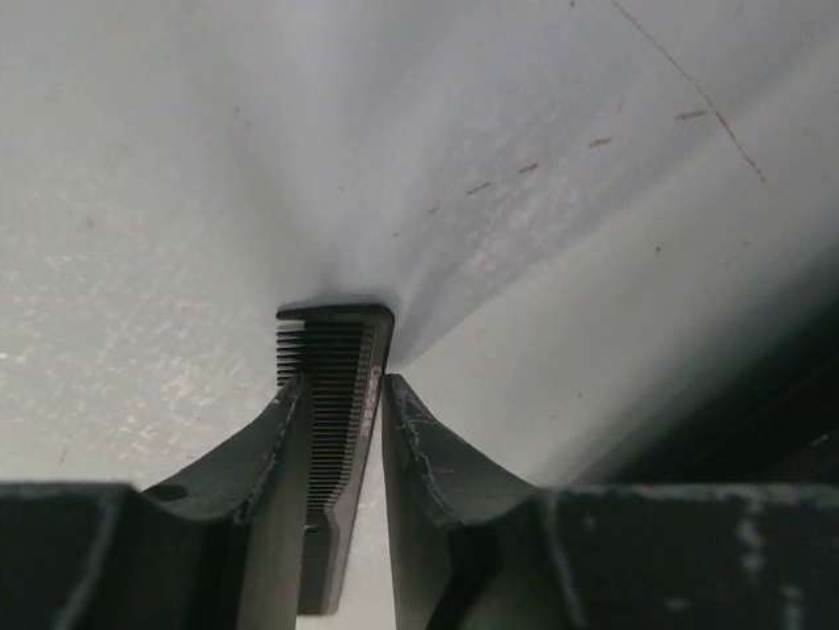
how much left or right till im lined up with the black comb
Just about 0.4 cm left.
